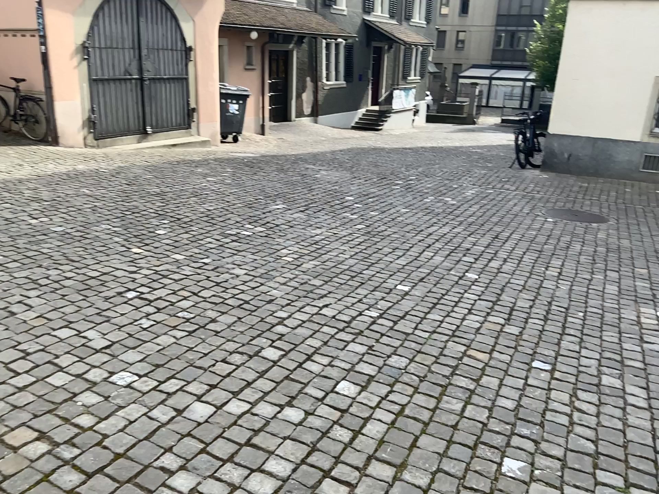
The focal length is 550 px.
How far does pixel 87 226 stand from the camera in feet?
15.8

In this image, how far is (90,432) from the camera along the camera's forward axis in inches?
83.3

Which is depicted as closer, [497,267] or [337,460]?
[337,460]

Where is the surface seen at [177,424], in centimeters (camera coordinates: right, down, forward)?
(-59, 71, 220)

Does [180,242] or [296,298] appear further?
[180,242]

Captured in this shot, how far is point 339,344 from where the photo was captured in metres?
2.98

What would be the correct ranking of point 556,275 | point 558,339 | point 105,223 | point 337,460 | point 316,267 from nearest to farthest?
point 337,460 → point 558,339 → point 316,267 → point 556,275 → point 105,223

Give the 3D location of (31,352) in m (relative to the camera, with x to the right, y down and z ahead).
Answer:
(-1.41, 0.51, 2.65)

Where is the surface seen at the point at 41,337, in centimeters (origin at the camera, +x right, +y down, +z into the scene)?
(-144, 46, 280)

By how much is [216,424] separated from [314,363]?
68cm

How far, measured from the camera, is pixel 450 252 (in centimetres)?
489

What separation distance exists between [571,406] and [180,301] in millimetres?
2234

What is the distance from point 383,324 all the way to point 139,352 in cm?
140

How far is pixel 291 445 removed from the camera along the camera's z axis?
2.15m

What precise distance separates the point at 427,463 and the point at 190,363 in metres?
1.21

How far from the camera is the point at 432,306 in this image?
12.0 feet

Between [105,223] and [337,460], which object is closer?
[337,460]

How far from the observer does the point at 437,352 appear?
118 inches

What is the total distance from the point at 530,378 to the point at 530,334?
0.58 metres

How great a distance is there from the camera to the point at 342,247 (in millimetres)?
4793

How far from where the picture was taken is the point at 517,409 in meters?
2.51

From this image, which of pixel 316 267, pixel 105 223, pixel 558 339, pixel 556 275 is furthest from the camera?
pixel 105 223

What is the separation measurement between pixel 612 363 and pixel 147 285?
9.28 feet
